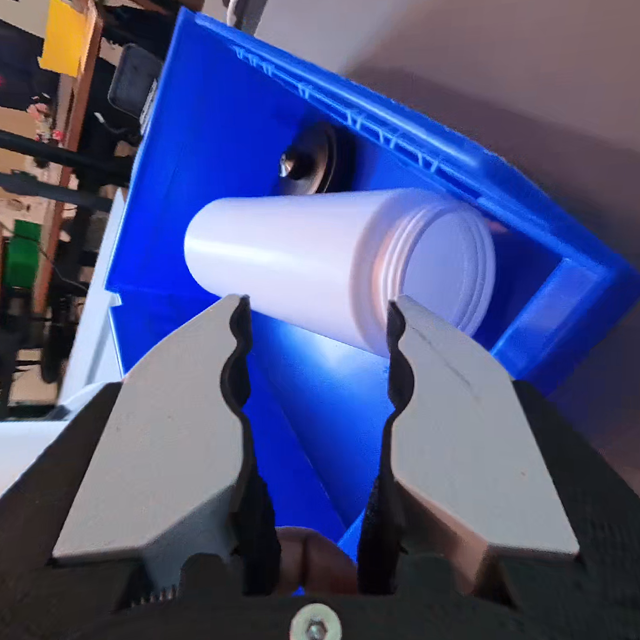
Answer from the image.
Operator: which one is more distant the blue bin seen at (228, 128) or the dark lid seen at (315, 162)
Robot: The blue bin.
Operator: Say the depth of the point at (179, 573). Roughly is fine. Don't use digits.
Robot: Six centimetres.
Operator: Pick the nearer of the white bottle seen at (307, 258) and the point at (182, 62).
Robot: The white bottle seen at (307, 258).
